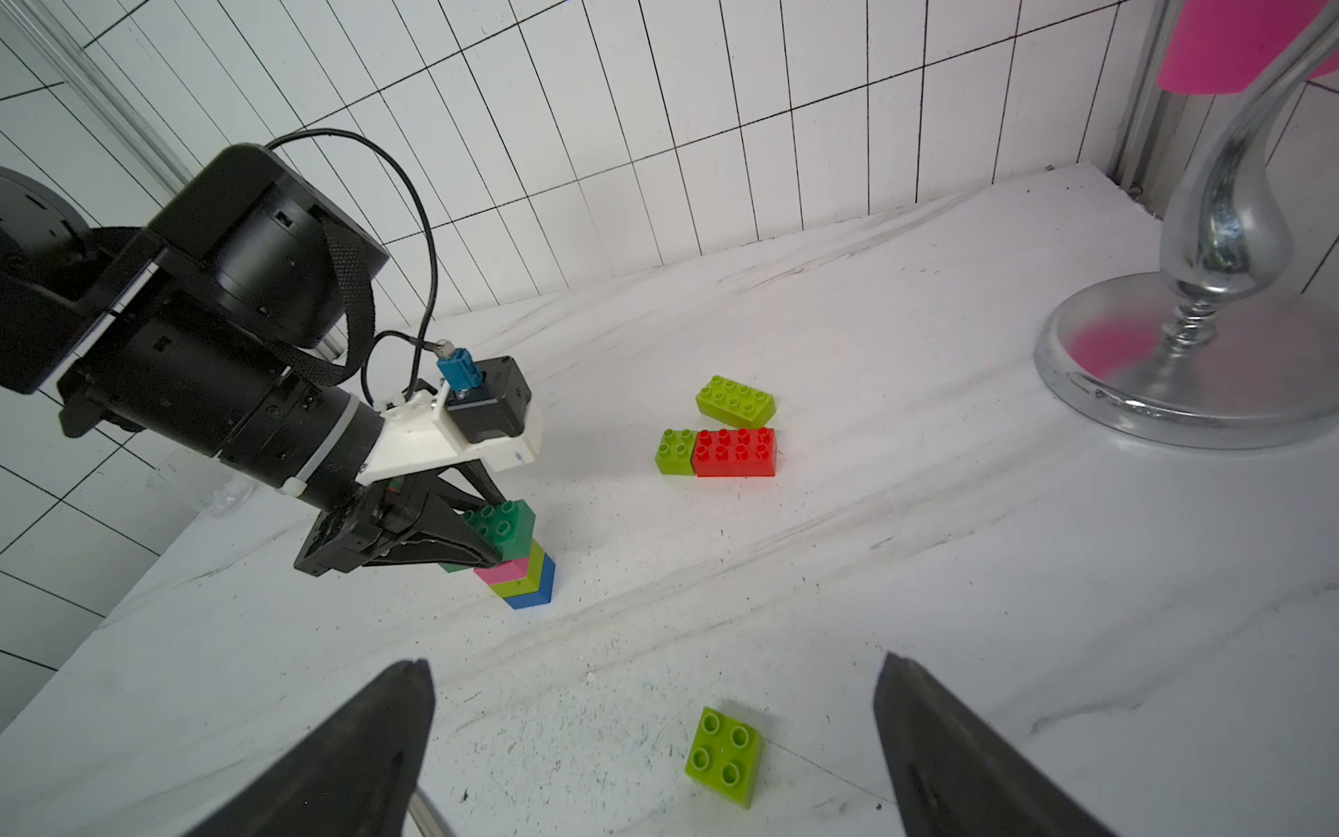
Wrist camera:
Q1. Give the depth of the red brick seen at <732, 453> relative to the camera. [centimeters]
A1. 37.4 centimeters

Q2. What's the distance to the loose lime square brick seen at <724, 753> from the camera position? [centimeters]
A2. 24.4 centimeters

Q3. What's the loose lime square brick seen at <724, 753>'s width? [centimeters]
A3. 3.5 centimeters

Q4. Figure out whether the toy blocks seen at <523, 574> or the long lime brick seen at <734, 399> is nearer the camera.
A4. the toy blocks

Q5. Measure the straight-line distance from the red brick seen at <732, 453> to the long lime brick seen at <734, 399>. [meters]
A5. 0.057 meters

